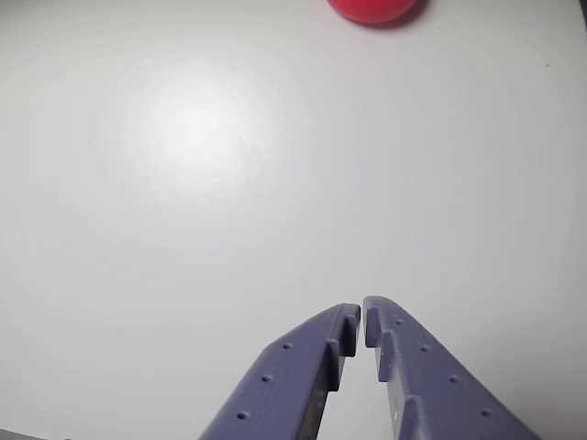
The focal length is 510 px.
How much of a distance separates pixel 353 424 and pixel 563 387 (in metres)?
0.146

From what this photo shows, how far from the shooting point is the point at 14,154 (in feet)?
0.962

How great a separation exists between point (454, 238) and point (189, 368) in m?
0.181

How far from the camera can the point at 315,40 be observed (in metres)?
0.303

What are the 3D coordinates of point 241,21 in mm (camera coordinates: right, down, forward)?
(-58, -128, 303)

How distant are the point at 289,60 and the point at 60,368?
259 mm

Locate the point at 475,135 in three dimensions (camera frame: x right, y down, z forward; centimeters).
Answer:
(9.1, -5.1, 30.2)

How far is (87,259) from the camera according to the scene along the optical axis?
29.0 cm

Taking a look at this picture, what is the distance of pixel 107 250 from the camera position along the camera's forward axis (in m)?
0.291

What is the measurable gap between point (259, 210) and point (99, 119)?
0.127 m

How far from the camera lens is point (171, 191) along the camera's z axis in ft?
0.967

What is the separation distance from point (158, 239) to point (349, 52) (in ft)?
0.546

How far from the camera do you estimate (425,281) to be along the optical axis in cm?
29.5

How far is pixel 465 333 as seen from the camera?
0.963 ft

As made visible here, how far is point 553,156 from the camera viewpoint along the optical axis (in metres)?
0.302

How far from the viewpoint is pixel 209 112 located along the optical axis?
29.8cm

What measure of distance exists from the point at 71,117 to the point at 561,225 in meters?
0.338

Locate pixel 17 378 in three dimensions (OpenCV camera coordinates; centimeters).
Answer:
(-23.0, 11.9, 28.1)
